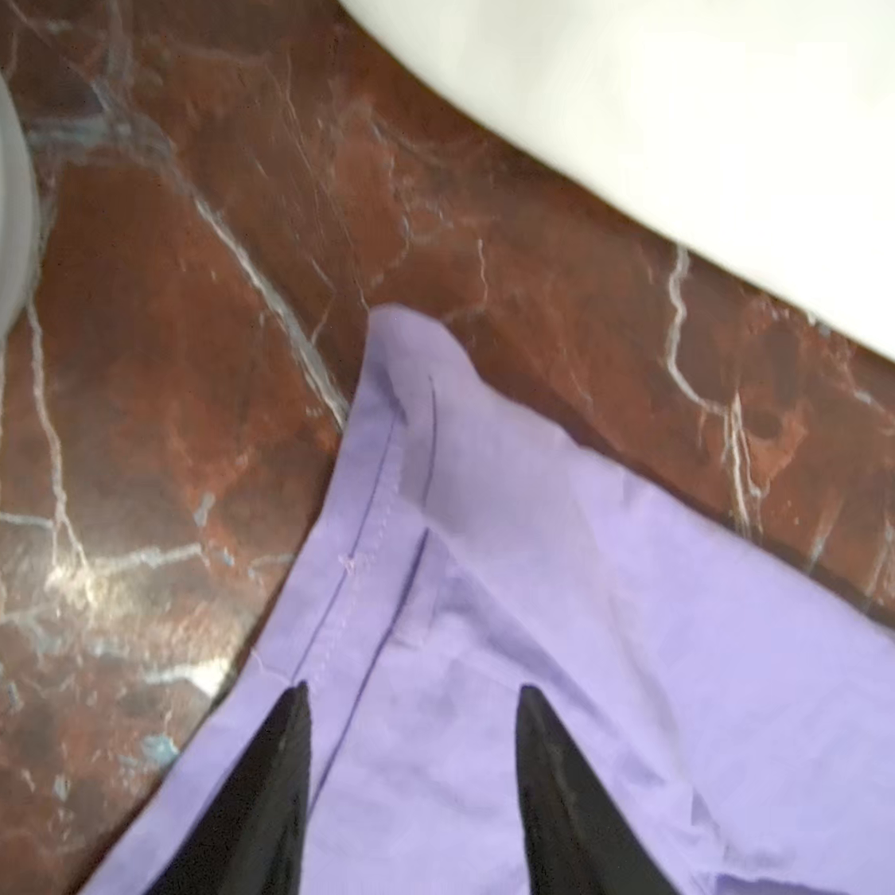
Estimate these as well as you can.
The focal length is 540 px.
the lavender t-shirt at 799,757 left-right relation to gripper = right
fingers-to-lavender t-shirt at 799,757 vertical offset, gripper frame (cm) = down 10.7
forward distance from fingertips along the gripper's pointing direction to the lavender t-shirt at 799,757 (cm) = 6.1
